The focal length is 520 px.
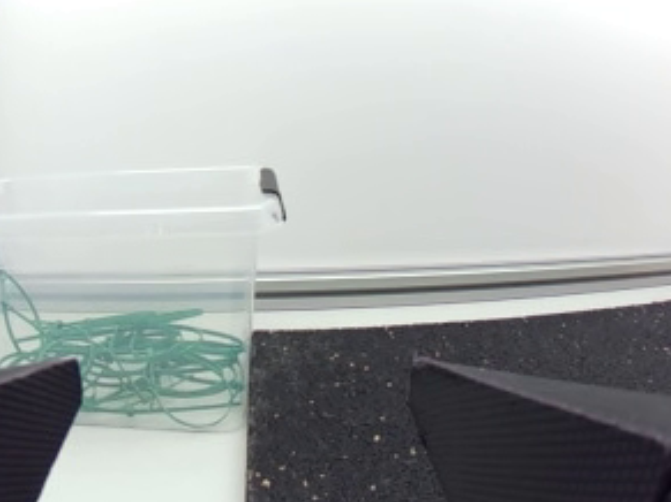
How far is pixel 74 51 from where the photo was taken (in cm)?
52.7

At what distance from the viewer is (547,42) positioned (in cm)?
60.6

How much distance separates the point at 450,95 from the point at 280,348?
36.3cm

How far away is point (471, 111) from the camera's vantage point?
0.619 m

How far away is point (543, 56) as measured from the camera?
611 millimetres

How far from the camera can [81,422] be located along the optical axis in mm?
354

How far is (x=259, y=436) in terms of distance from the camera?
0.352 m

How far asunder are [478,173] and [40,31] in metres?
0.570

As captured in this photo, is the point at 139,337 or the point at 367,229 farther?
the point at 367,229

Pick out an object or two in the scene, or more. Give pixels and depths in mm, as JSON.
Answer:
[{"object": "bin", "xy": [104, 298], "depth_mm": 320}]

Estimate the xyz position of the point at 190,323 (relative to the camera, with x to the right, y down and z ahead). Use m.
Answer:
(-0.095, 0.049, 0.335)

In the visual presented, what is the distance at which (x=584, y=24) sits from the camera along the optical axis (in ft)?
1.988

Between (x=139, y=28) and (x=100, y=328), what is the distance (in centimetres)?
37.8

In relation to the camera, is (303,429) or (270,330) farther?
(270,330)

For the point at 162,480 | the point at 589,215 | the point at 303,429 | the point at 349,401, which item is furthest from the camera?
the point at 589,215

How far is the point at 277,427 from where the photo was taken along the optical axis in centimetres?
36.5

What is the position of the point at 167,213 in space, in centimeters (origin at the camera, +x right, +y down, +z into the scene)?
(-9.9, -2.2, 29.6)
